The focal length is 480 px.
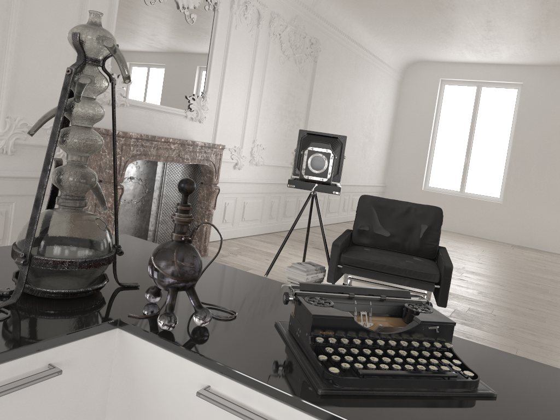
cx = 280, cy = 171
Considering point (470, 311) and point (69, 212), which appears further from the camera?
point (470, 311)

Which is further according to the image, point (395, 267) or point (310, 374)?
point (395, 267)

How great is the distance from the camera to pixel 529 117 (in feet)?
33.7

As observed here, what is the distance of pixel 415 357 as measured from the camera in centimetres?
101

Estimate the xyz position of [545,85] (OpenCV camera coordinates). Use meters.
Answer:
(5.57, -1.80, 10.14)

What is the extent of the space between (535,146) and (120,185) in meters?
9.10

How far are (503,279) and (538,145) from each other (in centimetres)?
485

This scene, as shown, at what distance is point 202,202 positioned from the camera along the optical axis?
17.3ft

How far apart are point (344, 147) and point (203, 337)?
13.7 feet

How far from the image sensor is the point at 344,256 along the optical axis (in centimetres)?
399

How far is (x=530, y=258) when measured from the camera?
28.2 feet

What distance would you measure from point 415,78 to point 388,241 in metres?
7.85

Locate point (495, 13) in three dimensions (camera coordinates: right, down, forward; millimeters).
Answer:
(3294, -2417, 7400)

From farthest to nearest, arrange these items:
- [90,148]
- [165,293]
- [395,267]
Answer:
[395,267], [165,293], [90,148]

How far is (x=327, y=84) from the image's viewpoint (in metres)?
8.27

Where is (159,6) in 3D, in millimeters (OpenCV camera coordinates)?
(-1198, -1647, 4826)

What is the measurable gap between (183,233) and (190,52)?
454 centimetres

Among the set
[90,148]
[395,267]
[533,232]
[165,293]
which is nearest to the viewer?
[90,148]

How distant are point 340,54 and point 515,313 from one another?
5234mm

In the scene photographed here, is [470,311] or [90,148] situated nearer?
[90,148]

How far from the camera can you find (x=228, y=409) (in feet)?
2.72

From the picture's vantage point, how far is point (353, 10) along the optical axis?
8130 millimetres

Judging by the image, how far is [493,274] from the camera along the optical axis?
6.71 meters
